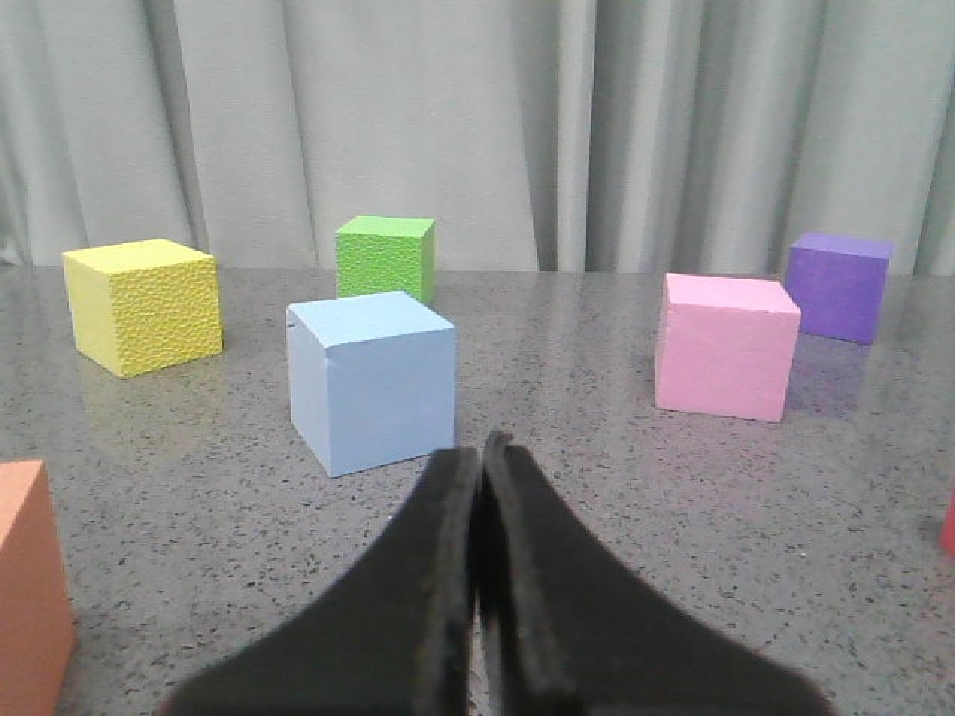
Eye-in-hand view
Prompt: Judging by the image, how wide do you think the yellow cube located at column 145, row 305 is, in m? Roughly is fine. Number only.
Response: 0.08

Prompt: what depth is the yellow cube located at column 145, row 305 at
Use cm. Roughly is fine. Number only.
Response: 40

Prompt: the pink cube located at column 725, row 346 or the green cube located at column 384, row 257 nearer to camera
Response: pink cube

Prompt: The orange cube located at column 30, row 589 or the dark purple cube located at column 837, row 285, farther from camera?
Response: dark purple cube

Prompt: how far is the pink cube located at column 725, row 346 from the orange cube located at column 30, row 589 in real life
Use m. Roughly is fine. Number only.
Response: 0.31

